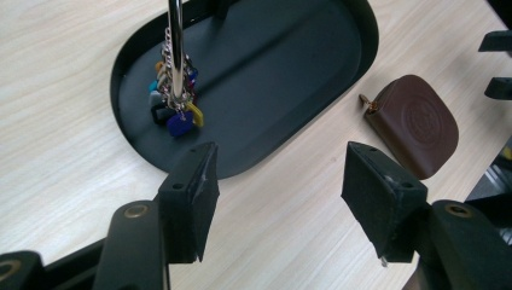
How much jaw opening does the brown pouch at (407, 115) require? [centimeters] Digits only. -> 10.5
